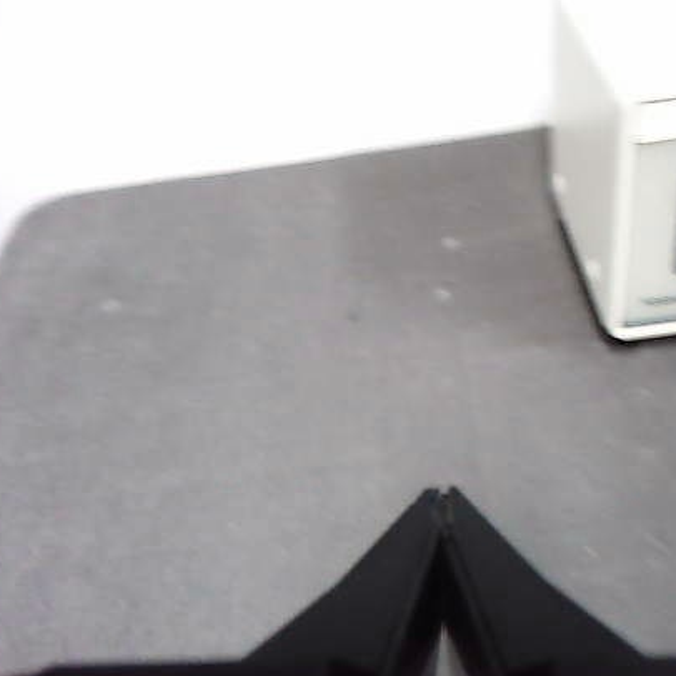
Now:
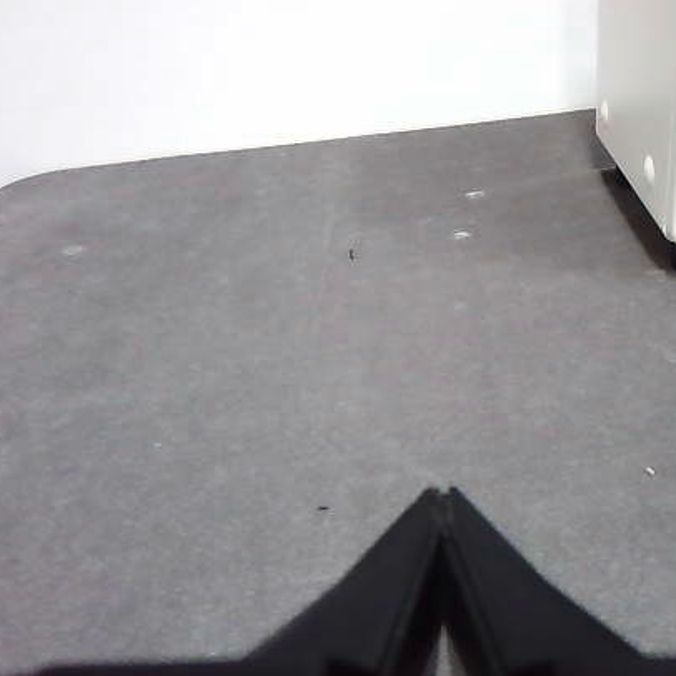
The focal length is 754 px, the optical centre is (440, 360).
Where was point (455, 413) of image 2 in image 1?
hidden
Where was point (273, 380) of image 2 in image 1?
[305, 460]
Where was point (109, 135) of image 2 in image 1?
[112, 163]
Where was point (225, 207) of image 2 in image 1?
[233, 252]
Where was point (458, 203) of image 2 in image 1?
[437, 255]
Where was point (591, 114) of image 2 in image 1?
[549, 141]
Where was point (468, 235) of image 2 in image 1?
[448, 296]
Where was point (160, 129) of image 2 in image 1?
[159, 156]
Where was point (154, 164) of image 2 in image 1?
[156, 189]
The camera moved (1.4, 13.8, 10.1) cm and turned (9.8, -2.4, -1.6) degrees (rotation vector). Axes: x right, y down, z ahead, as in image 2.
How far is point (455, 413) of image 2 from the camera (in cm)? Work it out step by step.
Match in image 1: hidden, so can't triangulate
Estimated depth ≈ 34.6 cm
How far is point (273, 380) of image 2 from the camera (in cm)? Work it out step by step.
Match in image 1: (305, 460)
Lens distortion: small
Corrected for the turn = (305, 460) rotated by (-9.8, 2.4, 1.6) degrees = (328, 591)
Parallax in y = 591 − 380 = 211 px
Pixels from centre = 591 − 360 = 231 px
Depth = (focal length × move down − pixels from centre × move ahead) / parallax = (754 × 13.8 − 231 × 10.1) / 211 = (10405.2 − 2333.1) / 211 = 8072.1 / 211 = 38.3 cm
